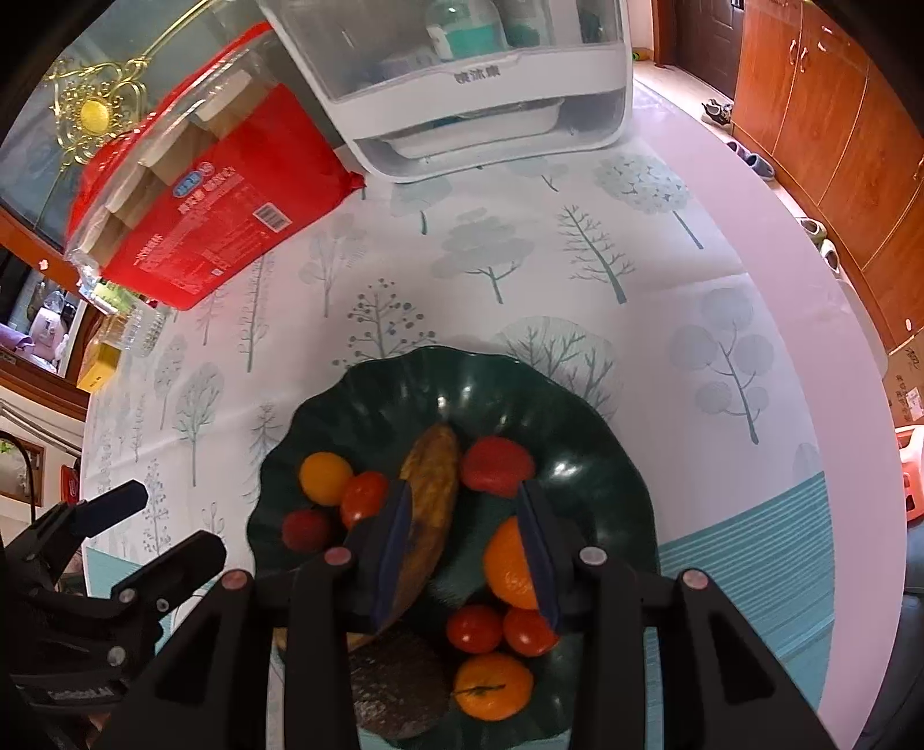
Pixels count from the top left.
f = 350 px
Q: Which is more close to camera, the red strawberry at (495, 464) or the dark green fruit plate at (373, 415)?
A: red strawberry
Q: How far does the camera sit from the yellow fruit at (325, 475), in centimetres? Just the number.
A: 18.5
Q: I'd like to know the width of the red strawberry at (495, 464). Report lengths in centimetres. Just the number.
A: 3.6
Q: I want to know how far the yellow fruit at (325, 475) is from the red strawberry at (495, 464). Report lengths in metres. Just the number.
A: 0.096
